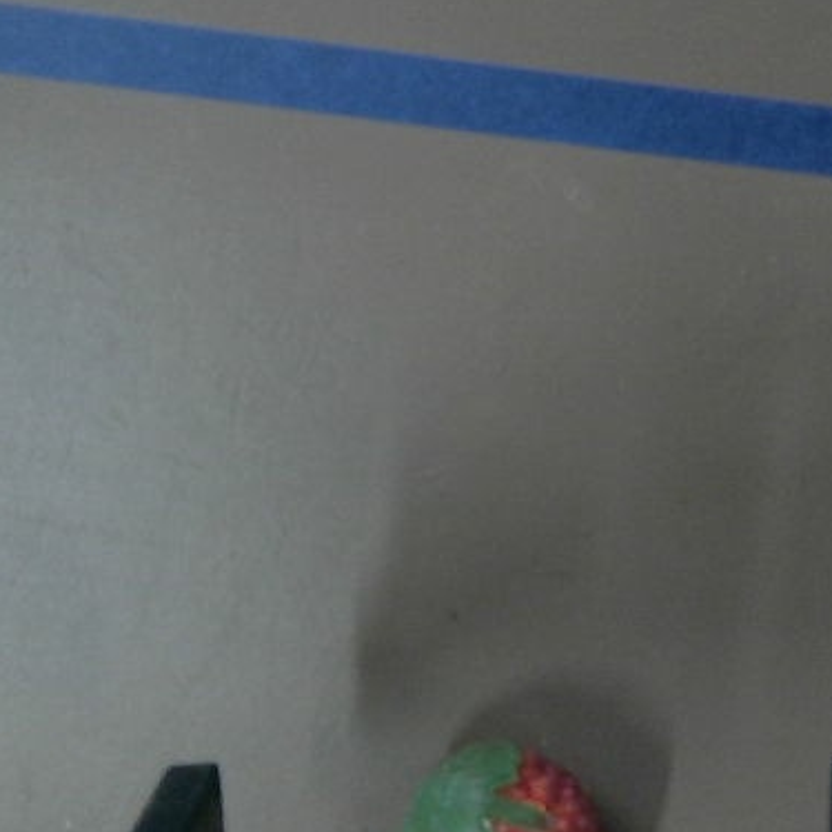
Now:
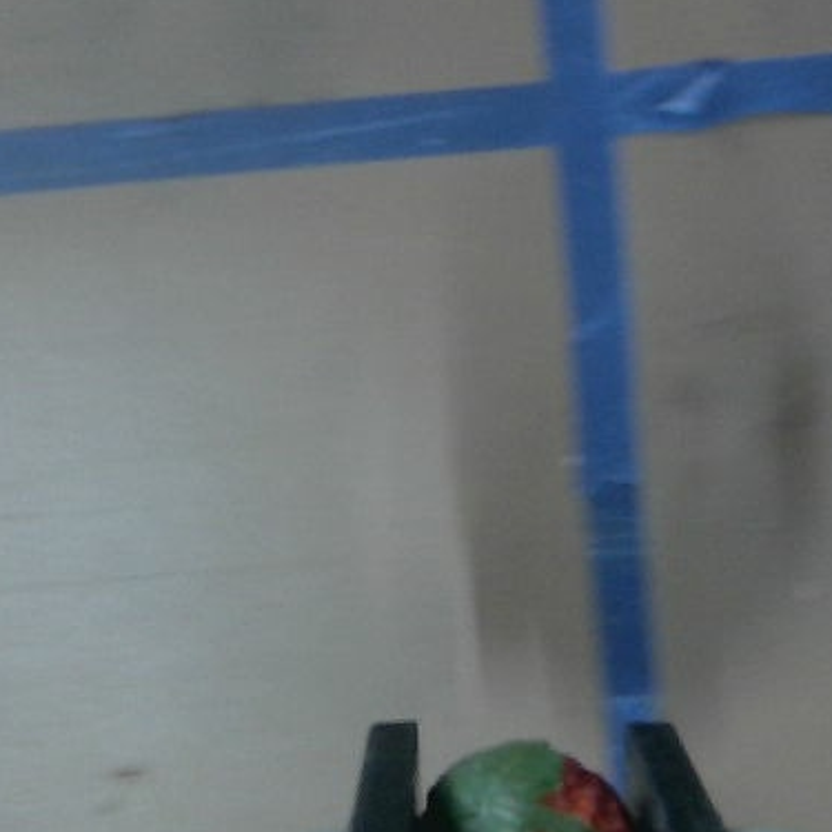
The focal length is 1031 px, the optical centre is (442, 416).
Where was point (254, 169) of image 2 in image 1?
out of view
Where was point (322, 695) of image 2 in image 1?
out of view
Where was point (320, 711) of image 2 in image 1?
out of view
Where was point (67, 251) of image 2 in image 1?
out of view
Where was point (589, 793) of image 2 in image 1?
moved
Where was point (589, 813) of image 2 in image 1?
moved
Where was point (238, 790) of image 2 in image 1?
out of view
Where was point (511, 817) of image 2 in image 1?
moved
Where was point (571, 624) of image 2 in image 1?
out of view
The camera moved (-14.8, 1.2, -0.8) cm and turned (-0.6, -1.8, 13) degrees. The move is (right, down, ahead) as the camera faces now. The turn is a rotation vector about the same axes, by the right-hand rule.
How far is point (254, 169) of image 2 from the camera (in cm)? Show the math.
Match in image 1: out of view, so can't triangulate
Estimated depth: about 16.6 cm
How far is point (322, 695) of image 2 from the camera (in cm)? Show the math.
Match in image 1: out of view, so can't triangulate
Estimated depth: about 18.4 cm
